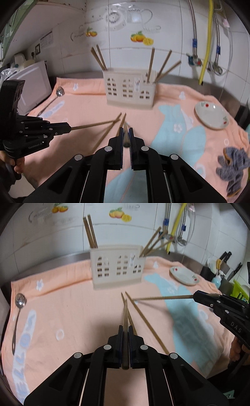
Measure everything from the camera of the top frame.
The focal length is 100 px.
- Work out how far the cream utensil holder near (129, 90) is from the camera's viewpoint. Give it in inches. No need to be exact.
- 13 in.
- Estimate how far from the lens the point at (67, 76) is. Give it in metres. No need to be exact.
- 0.48 m.
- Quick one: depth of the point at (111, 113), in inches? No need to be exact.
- 14 in.
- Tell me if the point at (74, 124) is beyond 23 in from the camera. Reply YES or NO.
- NO.
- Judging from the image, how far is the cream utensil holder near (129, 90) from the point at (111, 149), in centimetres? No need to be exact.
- 27 cm.
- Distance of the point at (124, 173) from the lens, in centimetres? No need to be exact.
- 17 cm.
